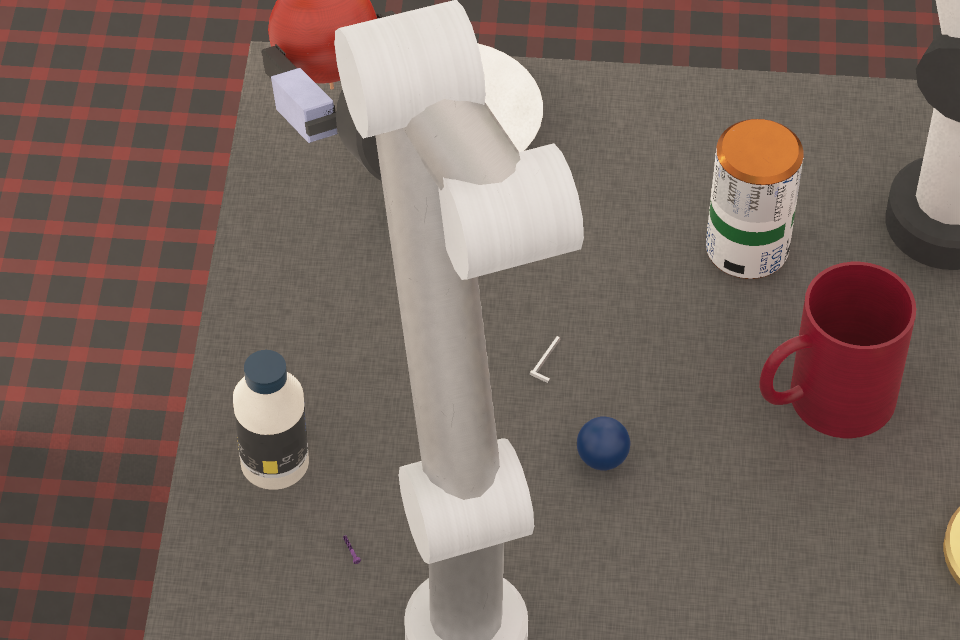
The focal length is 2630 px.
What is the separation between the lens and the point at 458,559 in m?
1.735

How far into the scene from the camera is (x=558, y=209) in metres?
1.533

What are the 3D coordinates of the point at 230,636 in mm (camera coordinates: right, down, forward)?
(-177, 225, 1870)

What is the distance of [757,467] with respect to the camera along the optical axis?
6.430ft

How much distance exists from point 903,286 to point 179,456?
550 mm

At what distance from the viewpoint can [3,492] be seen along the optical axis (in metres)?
2.678

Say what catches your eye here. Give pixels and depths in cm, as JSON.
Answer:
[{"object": "bottle", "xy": [270, 422], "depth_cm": 188.1}, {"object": "hex key", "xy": [543, 360], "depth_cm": 201.6}]

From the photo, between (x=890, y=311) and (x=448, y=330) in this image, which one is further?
(x=890, y=311)

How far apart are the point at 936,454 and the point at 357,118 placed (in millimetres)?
633

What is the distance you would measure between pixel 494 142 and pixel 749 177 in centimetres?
48.4

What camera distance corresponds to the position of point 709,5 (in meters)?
3.102

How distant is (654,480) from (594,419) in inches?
2.55

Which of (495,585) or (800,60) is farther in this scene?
(800,60)

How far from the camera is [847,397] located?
193.6 centimetres

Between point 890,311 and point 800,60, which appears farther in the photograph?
point 800,60

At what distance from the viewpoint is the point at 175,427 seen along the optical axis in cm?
272.8

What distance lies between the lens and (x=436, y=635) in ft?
6.005

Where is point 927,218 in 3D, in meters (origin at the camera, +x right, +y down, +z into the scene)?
(0.351, -0.080, 2.062)
